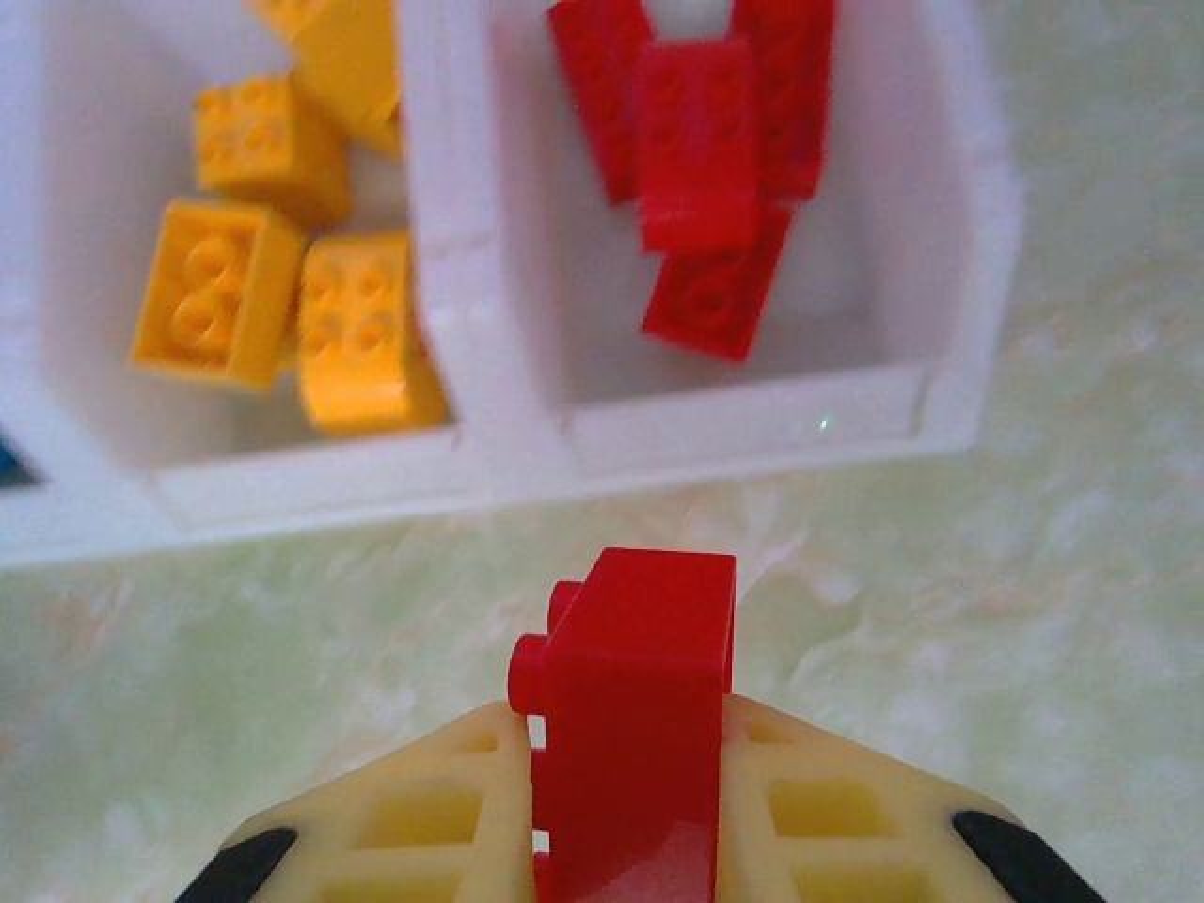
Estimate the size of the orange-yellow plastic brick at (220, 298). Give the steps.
Actual size ≈ 5.0 cm
Edges: (201, 379), (243, 205)
Apparent size = √((243 - 201)² + (379 - 205)²) = 179 px
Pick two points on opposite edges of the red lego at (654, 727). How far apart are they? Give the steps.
Actual size ≈ 1.9 cm
Edges: (546, 724), (721, 730)
Apparent size = √((721 - 546)² + (730 - 724)²) = 175 px
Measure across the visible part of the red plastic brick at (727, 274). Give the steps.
Actual size ≈ 3.1 cm
Edges: (667, 256), (768, 287)
Apparent size = √((768 - 667)² + (287 - 256)²) = 106 px
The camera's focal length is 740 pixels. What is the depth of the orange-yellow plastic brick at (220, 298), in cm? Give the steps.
Depth = focal length · actual size / apparent size = 740 · 5.0 / 179 = 20.7 cm
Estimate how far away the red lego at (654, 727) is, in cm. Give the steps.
Depth = focal length · actual size / apparent size = 740 · 1.9 / 175 = 8.0 cm
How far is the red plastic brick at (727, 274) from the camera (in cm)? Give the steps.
Depth = focal length · actual size / apparent size = 740 · 3.1 / 106 = 21.6 cm
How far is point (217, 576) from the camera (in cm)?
25.1
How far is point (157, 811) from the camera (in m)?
0.242
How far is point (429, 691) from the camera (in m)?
0.234
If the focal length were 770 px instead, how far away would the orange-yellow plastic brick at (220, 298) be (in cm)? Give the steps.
Depth = focal length · actual size / apparent size = 770 · 5.0 / 179 = 21.5 cm
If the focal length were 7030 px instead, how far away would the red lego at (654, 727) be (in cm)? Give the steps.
Depth = focal length · actual size / apparent size = 7030 · 1.9 / 175 = 76.3 cm
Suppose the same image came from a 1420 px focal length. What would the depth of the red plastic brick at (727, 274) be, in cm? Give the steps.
Depth = focal length · actual size / apparent size = 1420 · 3.1 / 106 = 41.5 cm
